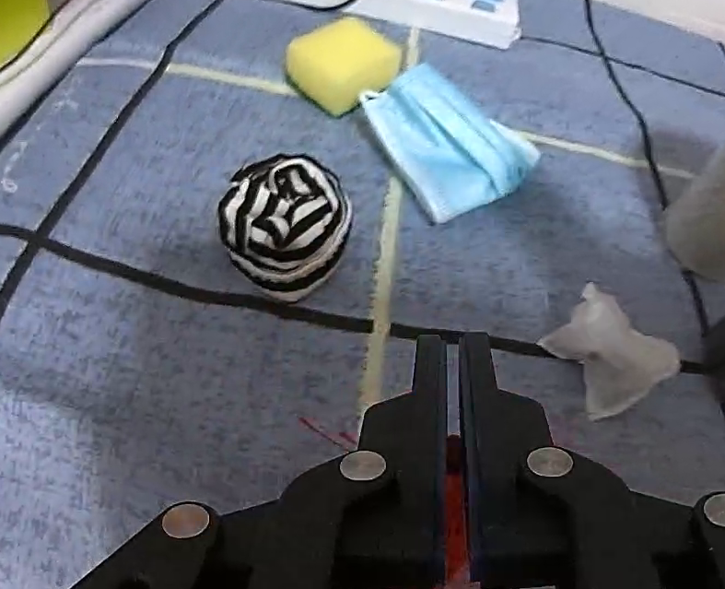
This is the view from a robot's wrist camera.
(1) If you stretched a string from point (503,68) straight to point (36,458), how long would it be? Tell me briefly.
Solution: Going straight from point (503,68) to point (36,458) covers 37.4 cm.
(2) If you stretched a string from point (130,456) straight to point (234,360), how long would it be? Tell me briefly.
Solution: Going straight from point (130,456) to point (234,360) covers 5.8 cm.
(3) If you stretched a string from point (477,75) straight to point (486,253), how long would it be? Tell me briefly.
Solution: Going straight from point (477,75) to point (486,253) covers 16.1 cm.
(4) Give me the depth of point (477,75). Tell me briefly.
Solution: Point (477,75) lies at roughly 36.6 cm from the camera.
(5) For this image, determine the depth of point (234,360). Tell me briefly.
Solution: From the viewpoint of this photo, point (234,360) is 22.3 cm away.
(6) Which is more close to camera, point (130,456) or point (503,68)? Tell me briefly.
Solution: Of the two, point (130,456) and point (503,68), the one nearest the camera is point (130,456).
